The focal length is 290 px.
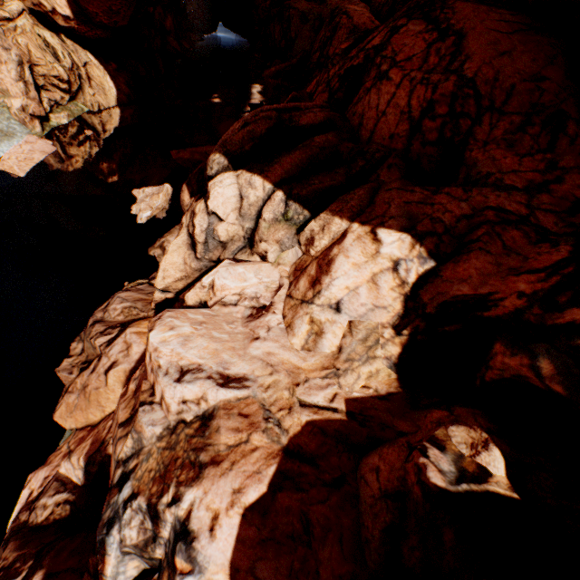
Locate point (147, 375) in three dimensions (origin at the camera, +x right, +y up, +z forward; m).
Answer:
(-2.47, -1.48, 5.02)

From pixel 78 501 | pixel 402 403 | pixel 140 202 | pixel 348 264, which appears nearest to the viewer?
pixel 402 403

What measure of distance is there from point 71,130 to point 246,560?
24.0 m

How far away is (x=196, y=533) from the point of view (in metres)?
3.02

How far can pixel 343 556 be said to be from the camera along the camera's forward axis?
297 cm

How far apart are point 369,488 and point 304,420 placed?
115 cm

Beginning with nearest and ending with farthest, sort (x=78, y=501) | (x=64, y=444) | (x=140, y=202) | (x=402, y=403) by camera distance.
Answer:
(x=402, y=403), (x=78, y=501), (x=64, y=444), (x=140, y=202)

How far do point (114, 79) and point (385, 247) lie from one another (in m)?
26.0

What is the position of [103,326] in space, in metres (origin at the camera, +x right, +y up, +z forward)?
(-5.55, -1.09, 8.64)

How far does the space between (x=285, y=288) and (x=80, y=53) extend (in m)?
24.5

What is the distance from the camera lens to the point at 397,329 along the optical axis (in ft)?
17.1

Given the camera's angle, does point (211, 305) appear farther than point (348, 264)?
Yes

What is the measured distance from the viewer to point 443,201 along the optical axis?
5727mm

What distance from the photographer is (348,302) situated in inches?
215

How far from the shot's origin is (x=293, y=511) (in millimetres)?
3098

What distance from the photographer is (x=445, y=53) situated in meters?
6.48

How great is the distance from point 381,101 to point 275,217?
12.8 ft

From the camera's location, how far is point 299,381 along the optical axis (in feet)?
15.9

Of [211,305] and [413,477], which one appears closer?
[413,477]

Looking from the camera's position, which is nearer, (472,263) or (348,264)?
(472,263)

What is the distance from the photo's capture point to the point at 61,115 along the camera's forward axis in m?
18.6

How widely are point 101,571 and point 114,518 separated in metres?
0.60

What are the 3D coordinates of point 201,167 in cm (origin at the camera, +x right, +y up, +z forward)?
(-367, 510, 1204)
